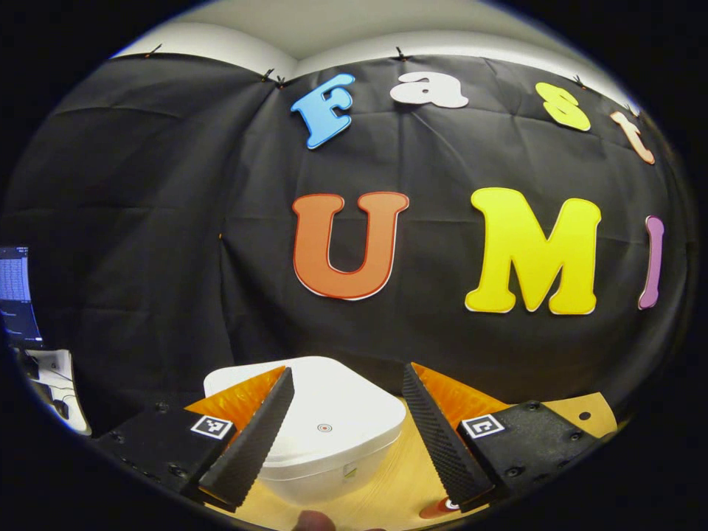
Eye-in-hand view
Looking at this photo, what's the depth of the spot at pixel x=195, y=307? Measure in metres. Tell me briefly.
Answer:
The distance between the lens and the spot at pixel x=195, y=307 is 0.614 m.
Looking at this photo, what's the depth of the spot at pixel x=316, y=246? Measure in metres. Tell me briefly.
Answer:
The distance between the lens and the spot at pixel x=316, y=246 is 0.586 m.
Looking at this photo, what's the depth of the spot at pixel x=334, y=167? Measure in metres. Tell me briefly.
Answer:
The distance between the lens and the spot at pixel x=334, y=167 is 0.587 m.
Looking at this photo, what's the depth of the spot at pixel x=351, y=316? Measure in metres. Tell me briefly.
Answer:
The distance between the lens and the spot at pixel x=351, y=316 is 0.555 m.
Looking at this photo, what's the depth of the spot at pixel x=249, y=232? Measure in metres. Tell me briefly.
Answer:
The distance between the lens and the spot at pixel x=249, y=232 is 0.648 m.
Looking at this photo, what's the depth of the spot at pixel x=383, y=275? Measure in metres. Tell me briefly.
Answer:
The distance between the lens and the spot at pixel x=383, y=275 is 0.524 m.
